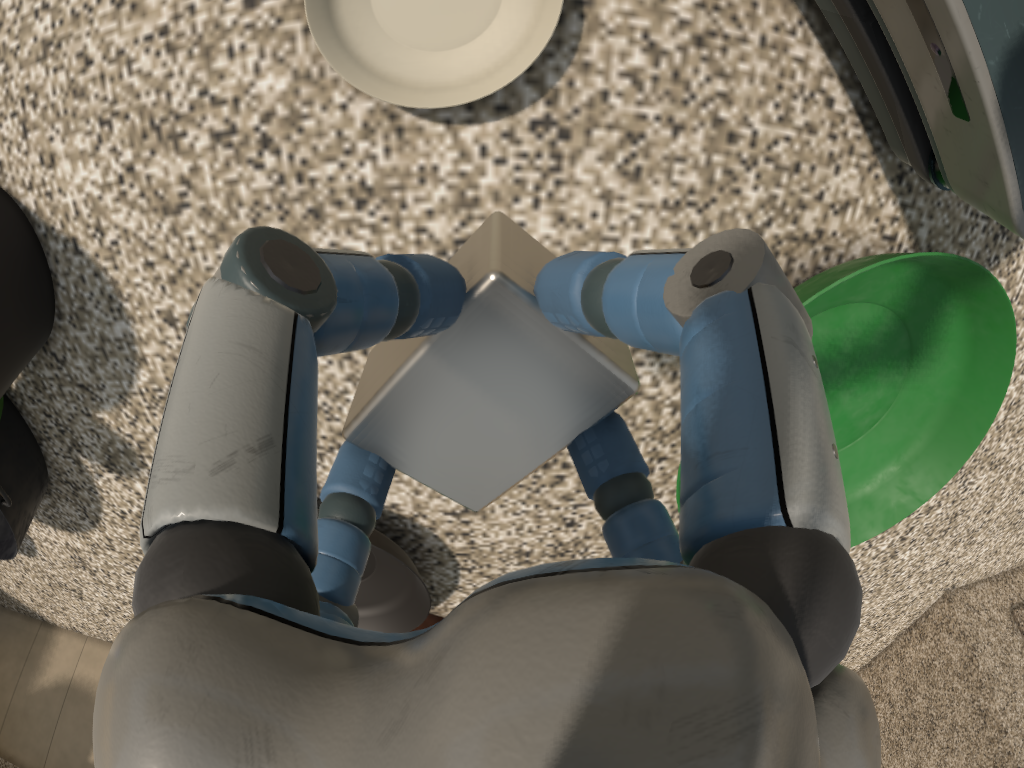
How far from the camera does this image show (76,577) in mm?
1116

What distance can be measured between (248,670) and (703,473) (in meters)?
0.05

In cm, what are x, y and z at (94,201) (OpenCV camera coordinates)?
(-54.6, -23.9, 51.7)

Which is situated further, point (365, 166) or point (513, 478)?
point (365, 166)

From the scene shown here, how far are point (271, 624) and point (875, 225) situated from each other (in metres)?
0.77

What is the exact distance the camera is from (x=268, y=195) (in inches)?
21.39

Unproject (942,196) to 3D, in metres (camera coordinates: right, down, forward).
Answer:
(0.602, -0.262, 0.540)

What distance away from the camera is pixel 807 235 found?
23.16 inches

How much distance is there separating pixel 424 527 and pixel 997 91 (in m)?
0.98

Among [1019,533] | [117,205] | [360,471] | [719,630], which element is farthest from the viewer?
[1019,533]

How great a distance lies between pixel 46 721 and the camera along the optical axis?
1.09 meters

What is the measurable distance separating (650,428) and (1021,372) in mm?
850

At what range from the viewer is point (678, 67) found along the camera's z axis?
0.47m

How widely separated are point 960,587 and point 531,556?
1.69 m

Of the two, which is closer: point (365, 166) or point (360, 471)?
point (360, 471)

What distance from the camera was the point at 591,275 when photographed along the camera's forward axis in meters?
0.12

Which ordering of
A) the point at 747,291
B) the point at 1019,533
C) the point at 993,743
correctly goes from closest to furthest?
1. the point at 747,291
2. the point at 993,743
3. the point at 1019,533

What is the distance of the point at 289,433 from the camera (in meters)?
0.06

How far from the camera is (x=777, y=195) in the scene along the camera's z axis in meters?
0.56

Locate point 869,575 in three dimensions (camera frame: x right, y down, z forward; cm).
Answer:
(97.9, 52.5, 116.4)

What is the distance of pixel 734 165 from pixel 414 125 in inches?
14.12

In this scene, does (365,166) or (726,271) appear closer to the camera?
(726,271)

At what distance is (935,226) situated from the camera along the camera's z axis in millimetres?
569
